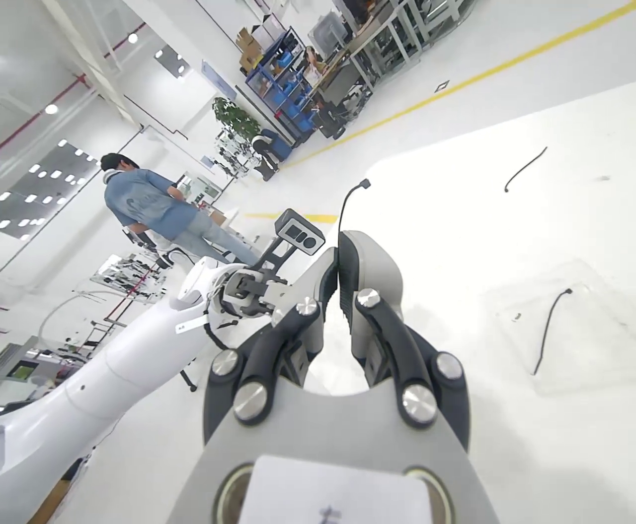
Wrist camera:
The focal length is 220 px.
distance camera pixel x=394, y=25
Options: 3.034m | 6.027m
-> 3.034m
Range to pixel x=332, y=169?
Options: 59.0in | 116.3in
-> 116.3in
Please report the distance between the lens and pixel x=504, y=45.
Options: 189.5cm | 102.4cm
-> 189.5cm
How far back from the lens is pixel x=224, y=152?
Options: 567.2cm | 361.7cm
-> 567.2cm
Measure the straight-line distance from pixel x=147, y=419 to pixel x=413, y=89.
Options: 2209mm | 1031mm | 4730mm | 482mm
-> 4730mm
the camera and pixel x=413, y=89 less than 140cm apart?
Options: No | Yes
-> No
